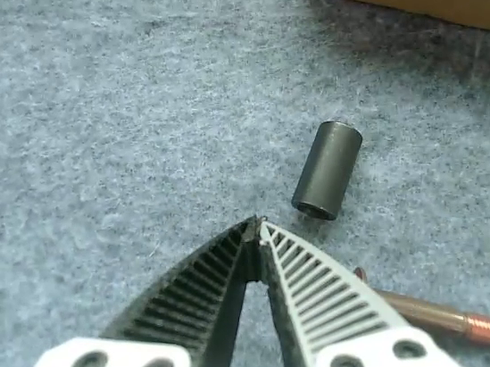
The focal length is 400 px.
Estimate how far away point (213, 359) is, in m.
0.084
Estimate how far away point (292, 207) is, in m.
0.157
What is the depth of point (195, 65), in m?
0.175
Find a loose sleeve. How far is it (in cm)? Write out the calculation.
Pixel: (328, 170)
Edge pixels: (312, 215), (342, 123)
Size in the image = sqrt((342 - 312)^2 + (215 - 123)^2) = 97 px
Physical size ≈ 3.6 cm
Distance = focal length * physical size / size in the image = 400 * 3.6 / 97 = 14.8 cm
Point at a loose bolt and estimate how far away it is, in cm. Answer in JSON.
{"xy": [453, 321], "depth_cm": 13.7}
